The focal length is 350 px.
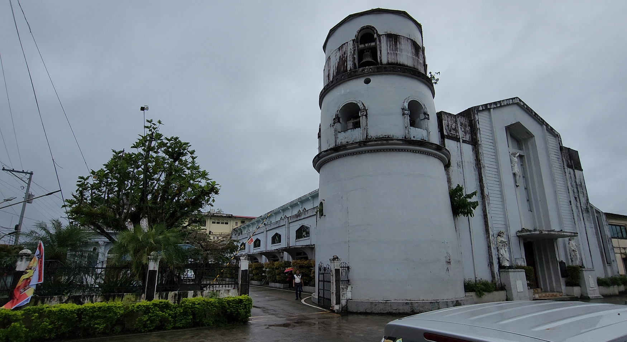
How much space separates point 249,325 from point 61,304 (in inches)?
199

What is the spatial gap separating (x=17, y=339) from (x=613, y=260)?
1170 inches

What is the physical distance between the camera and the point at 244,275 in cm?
1171

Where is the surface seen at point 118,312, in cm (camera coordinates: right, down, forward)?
(-515, 373, 937)

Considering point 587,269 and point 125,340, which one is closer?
point 125,340

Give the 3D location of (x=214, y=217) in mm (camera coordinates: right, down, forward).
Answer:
(-17108, 8042, 61438)

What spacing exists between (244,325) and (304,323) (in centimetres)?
182

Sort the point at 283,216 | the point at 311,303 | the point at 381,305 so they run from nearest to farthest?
the point at 381,305, the point at 311,303, the point at 283,216

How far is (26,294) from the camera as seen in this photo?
9.07 meters

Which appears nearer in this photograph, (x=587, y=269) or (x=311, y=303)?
(x=311, y=303)

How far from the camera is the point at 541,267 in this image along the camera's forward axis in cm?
1973

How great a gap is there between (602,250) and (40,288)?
28.8 metres

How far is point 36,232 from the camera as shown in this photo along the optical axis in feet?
37.2

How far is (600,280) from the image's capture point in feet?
68.0

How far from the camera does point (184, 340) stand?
877cm

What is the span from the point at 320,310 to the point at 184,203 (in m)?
6.58

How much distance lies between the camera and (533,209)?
2055 cm

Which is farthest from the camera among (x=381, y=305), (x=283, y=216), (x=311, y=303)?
(x=283, y=216)

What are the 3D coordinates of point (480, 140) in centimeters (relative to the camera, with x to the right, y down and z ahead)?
(895, -162, 1894)

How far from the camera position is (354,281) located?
44.5 ft

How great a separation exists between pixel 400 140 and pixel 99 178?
11274 millimetres

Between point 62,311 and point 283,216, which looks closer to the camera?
point 62,311

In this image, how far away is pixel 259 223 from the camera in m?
41.1
